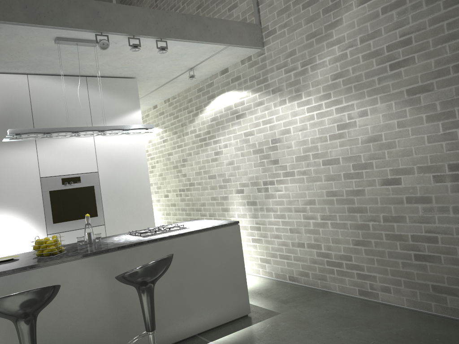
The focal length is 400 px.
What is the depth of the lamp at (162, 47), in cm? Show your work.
Opposite edges: (161, 39), (161, 54)
Real size ≈ 15.4 cm
Apparent size = 54 - 39 = 15 px
Depth = focal length × real size / apparent size = 400 × 15.4 / 15 = 410.7 cm
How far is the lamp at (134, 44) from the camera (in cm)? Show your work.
Opposite edges: (133, 37), (133, 52)
Real size ≈ 15.2 cm
Apparent size = 52 - 37 = 15 px
Depth = focal length × real size / apparent size = 400 × 15.2 / 15 = 405.3 cm
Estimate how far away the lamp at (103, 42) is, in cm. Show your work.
Opposite edges: (102, 33), (102, 50)
Real size ≈ 15.9 cm
Apparent size = 50 - 33 = 17 px
Depth = focal length × real size / apparent size = 400 × 15.9 / 17 = 374.1 cm
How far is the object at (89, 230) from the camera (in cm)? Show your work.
Opposite edges: (88, 214), (90, 243)
Real size ≈ 28.9 cm
Apparent size = √((90 - 88)² + (243 - 214)²) = 29 px
Depth = focal length × real size / apparent size = 400 × 28.9 / 29 = 398.6 cm
